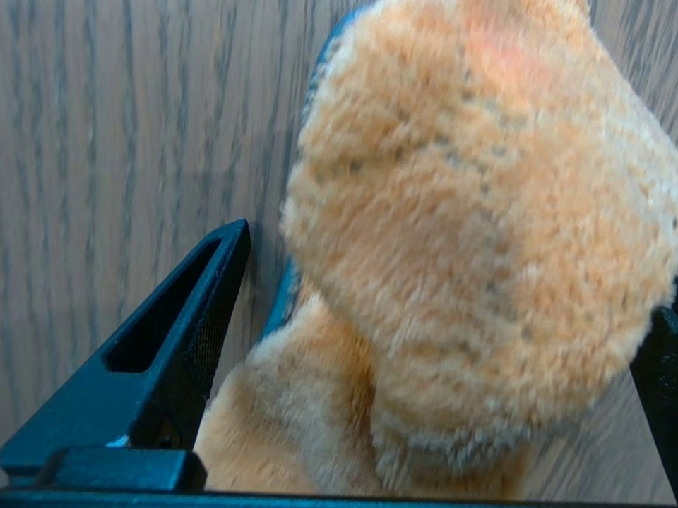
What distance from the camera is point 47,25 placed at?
11.3 centimetres

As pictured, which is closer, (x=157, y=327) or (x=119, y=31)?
(x=157, y=327)

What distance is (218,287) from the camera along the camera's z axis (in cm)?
9.7

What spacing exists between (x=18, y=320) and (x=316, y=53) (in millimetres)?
108

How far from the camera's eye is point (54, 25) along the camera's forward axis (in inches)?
4.45

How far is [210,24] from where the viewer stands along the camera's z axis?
0.361ft

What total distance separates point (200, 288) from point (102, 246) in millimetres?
50

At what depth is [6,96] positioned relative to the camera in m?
0.12

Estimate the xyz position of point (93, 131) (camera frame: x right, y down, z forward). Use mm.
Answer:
(-60, -30, 119)

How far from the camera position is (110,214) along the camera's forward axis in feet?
0.41

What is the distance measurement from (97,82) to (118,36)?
12mm

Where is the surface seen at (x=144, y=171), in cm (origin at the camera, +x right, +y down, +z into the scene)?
(-4.8, -2.1, 12.1)

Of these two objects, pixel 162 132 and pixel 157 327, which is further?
pixel 162 132

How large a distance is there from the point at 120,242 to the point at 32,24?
0.176 ft

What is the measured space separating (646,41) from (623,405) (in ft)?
0.34

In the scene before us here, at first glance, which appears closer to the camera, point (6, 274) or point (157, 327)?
point (157, 327)

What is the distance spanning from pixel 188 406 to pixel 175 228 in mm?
54

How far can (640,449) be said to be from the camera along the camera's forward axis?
13.4 cm

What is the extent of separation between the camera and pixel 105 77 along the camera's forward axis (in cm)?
11.5

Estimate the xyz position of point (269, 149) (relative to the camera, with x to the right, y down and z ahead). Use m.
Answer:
(-0.017, -0.027, 0.119)

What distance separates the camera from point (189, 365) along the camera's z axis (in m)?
0.09
